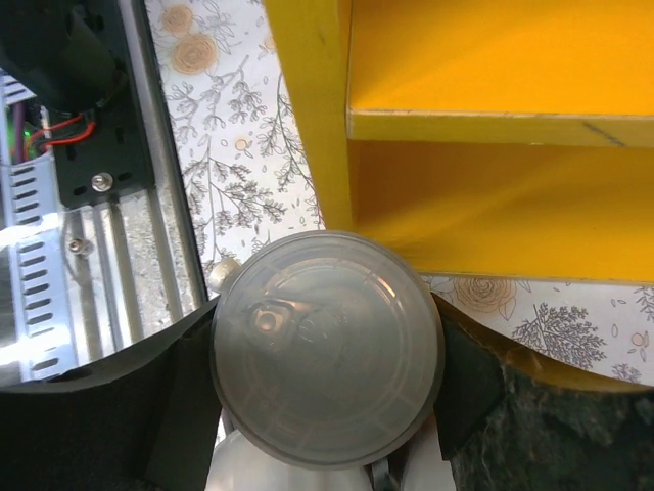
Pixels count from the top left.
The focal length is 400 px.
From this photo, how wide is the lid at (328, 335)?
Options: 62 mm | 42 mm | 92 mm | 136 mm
62 mm
